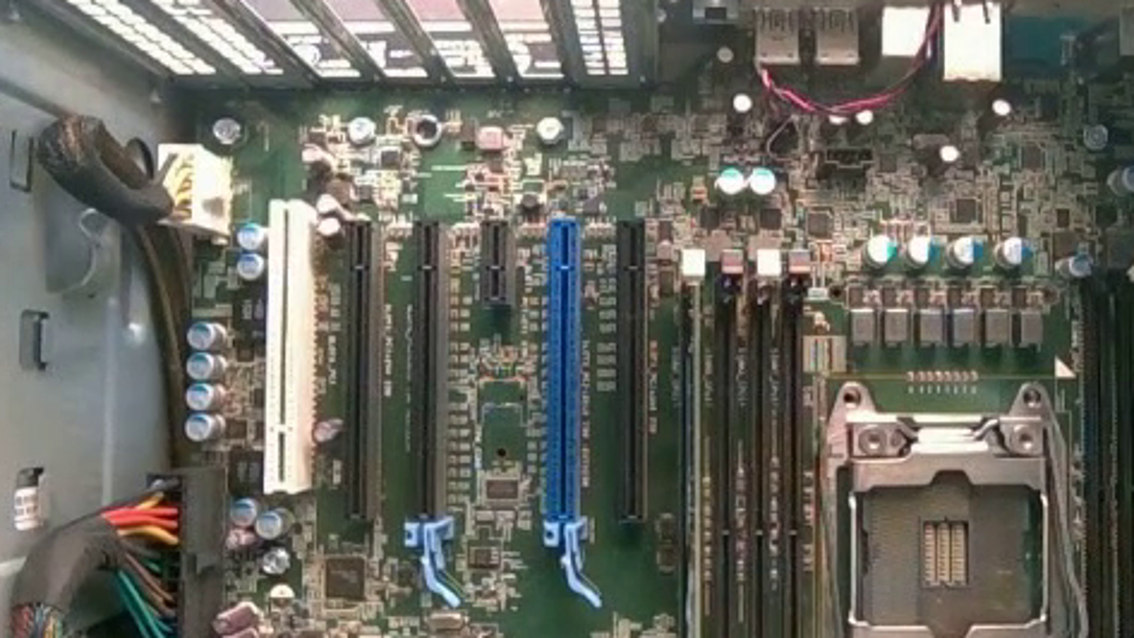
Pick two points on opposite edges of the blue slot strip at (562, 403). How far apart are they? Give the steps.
Real span ≈ 10.9 cm
Endpoints: (552, 222), (574, 590)
Apparent span = √((574 - 552)² + (590 - 222)²) = 369 px
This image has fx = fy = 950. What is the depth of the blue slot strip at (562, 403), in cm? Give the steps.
Distance = focal length · real span / apparent span = 950 · 10.9 / 369 = 28.1 cm
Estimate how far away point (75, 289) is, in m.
0.245
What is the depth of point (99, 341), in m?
0.258
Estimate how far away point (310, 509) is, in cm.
28.9
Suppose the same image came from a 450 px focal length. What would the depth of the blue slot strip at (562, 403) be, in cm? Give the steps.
Distance = focal length · real span / apparent span = 450 · 10.9 / 369 = 13.3 cm
